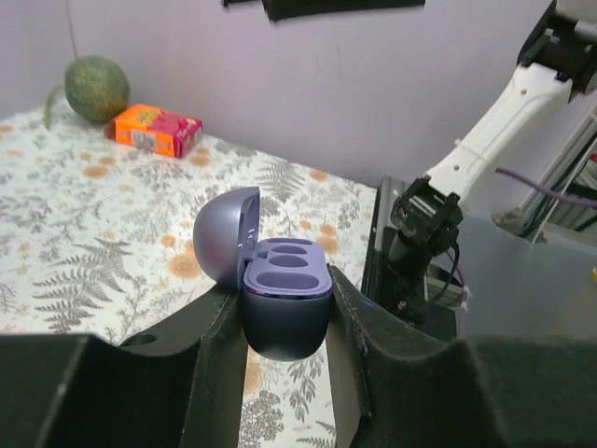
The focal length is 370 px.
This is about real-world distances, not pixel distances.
Please compute the straight-line distance between pixel 51,81 and pixel 364,219. Roughly is fine.
Answer:
29 in
Checking: how far is pixel 315,302 from pixel 260,39? Roughly is fine.
Answer:
28 in
Camera distance of pixel 364,219? Roughly is fine.
Answer:
26 in
I want the depth gap: how far behind pixel 315,302 is pixel 451,242? Roughly is fine.
Answer:
15 in
If I'm looking through this camera, how far away is pixel 260,39? Roughly is fine.
Answer:
28 in
Pixel 90,33 closer than 20 in to the lens?
Answer:
no
